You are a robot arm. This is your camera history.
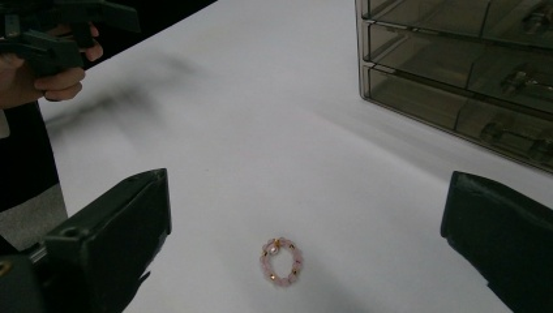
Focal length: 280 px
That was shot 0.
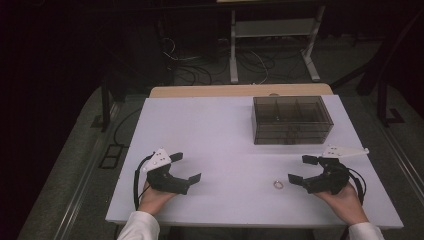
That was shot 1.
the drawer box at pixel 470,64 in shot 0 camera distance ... 16.4 cm
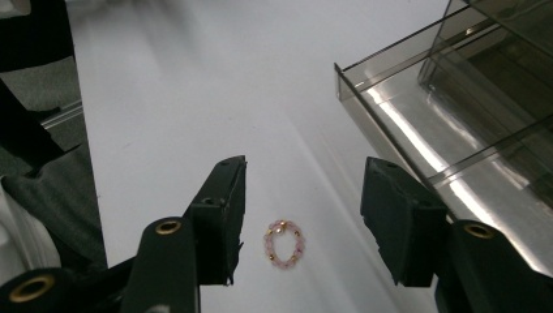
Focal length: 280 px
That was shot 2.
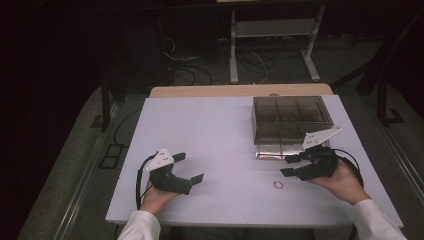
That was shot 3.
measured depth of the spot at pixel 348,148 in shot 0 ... 22.0 cm
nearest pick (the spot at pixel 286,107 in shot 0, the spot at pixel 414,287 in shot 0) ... the spot at pixel 414,287 in shot 0
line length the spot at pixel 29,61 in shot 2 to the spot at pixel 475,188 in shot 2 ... 150.5 cm
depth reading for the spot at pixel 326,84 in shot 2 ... 23.5 cm
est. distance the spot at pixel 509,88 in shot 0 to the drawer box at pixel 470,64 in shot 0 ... 2.4 cm
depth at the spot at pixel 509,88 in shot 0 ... 15.5 cm
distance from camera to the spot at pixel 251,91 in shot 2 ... 24.4 cm
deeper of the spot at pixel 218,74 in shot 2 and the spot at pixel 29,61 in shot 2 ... the spot at pixel 29,61 in shot 2
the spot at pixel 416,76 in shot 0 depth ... 19.5 cm
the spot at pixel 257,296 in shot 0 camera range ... 16.4 cm
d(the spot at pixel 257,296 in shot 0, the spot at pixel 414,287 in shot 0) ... 8.5 cm
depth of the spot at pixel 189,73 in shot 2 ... 26.7 cm
